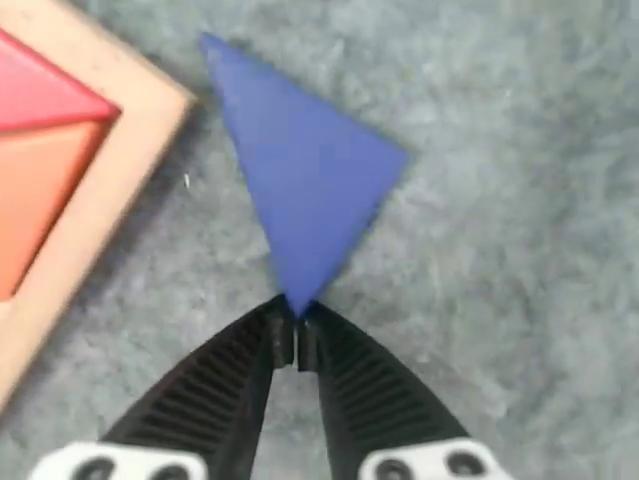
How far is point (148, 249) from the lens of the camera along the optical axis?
0.118m

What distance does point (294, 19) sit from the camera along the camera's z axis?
10.1 cm

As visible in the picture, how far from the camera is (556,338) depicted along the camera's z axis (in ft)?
0.450

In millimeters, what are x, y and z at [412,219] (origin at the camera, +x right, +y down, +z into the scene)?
(26, -4, 120)

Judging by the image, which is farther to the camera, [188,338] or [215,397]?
[188,338]

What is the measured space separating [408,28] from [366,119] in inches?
0.85

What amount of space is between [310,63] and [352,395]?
2.89 inches

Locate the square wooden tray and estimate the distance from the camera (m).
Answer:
[125, 150], 0.103 m

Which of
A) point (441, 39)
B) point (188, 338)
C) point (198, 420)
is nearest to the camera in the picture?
point (198, 420)

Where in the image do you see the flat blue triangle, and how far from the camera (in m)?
(300, 170), 0.106 m

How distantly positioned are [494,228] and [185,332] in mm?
90

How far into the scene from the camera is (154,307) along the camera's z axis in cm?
12.4

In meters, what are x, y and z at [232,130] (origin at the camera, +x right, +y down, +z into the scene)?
(-0.019, -0.024, 0.102)

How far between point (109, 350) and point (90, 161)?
5.5 cm

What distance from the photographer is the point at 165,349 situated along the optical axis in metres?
0.129

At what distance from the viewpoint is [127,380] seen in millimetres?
132

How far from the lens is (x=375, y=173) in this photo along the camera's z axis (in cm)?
10.8

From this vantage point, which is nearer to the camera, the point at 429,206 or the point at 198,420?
the point at 198,420

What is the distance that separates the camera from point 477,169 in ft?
0.381
